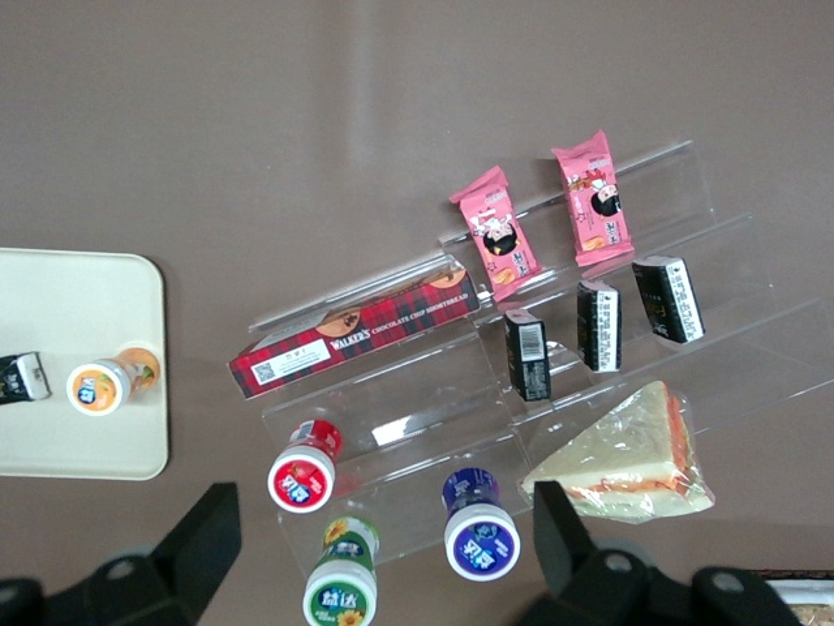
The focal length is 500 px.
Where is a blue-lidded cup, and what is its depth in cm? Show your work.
Pixel: (482, 535)
Edge pixels: (478, 469), (484, 581)
Span in the image = sqrt((484 - 478)**2 + (581 - 469)**2) = 112 px
Actual span ~ 9.0 cm
Distance from the camera = focal length * actual span / span in the image = 500 * 9.0 / 112 = 40.2 cm
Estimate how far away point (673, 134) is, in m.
0.552
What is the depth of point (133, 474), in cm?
59.6
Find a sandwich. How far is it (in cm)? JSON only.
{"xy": [630, 468], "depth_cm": 36.5}
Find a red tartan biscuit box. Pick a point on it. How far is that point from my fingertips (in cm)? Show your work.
Where the fingertips would meet: pixel (391, 486), depth ~ 15.5 cm
Red tartan biscuit box: pixel (284, 357), depth ~ 46.6 cm
Forward = object depth - fingertip depth = 46.6 - 15.5 = 31.1 cm
Right of the fingertips ~ -11.8 cm
Down from the fingertips ~ -1.2 cm
Distance = sqrt(forward**2 + right**2 + down**2) = sqrt(31.1**2 + (-11.8)**2 + (-1.2)**2) = 33.3 cm
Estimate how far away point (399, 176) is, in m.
0.554
